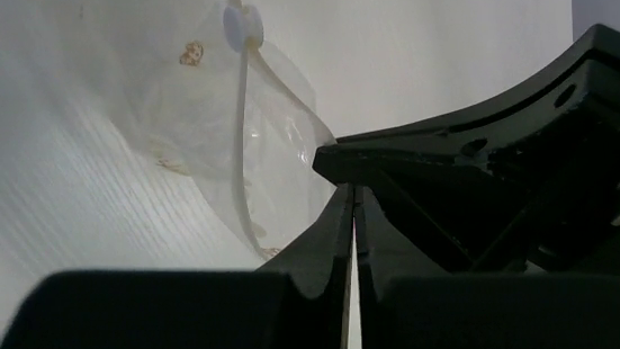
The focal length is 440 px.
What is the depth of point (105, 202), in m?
0.26
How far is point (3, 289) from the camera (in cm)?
23.3
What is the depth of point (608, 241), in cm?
10.9
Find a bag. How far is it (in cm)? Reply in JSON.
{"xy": [228, 121], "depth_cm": 30.8}
